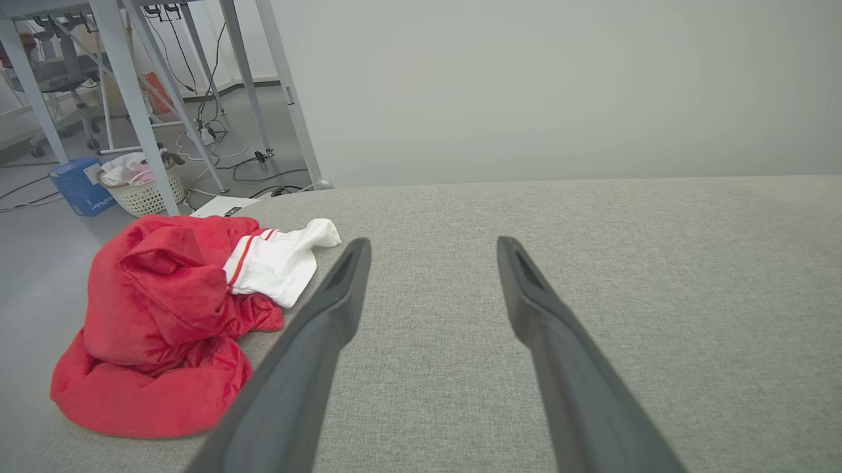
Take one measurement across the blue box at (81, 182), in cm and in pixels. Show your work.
Real size ≈ 21.5 cm
Opposite edges: (71, 161), (97, 214)
Apparent size = √((97 - 71)² + (214 - 161)²) = 59 px
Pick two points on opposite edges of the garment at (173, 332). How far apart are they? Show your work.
Real size ≈ 18.4 cm
Opposite edges: (136, 437), (215, 217)
Apparent size = √((215 - 136)² + (437 - 217)²) = 234 px
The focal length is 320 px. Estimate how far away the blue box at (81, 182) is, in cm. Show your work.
Distance = focal length × real size / apparent size = 320 × 21.5 / 59 = 116.6 cm
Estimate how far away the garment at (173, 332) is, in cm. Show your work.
Distance = focal length × real size / apparent size = 320 × 18.4 / 234 = 25.2 cm
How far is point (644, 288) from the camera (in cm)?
26.9
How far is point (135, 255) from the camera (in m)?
0.201
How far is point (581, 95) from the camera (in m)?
0.572
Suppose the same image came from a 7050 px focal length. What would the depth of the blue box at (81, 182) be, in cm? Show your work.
Distance = focal length × real size / apparent size = 7050 × 21.5 / 59 = 2569.1 cm
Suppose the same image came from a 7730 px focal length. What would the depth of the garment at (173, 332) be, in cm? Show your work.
Distance = focal length × real size / apparent size = 7730 × 18.4 / 234 = 607.8 cm
